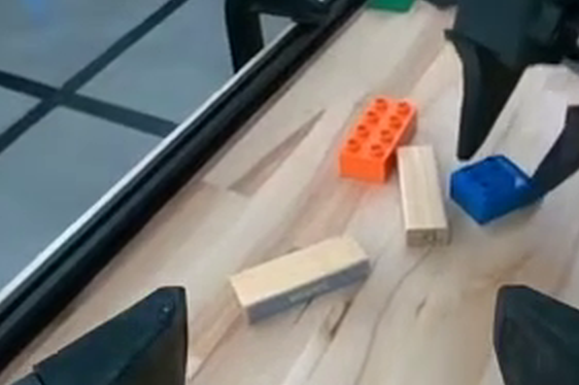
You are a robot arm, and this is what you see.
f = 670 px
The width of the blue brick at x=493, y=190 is 1.7 in.
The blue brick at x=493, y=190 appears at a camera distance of 15.5 in.
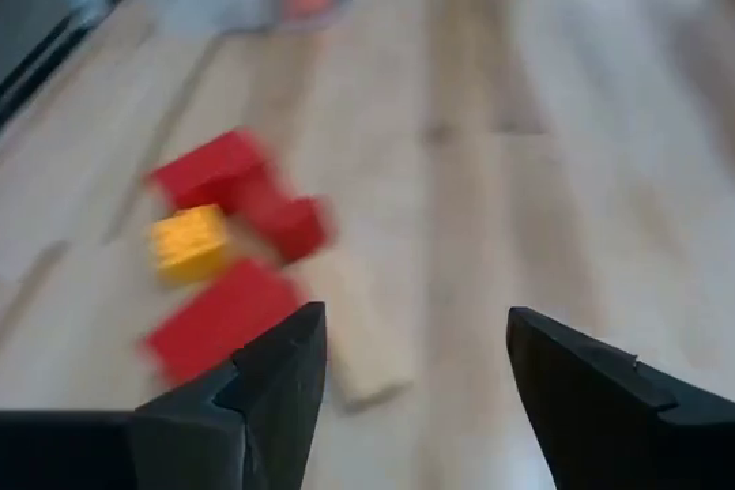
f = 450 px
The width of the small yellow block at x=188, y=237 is 1.4 in.
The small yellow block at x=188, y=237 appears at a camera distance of 9.0 in.
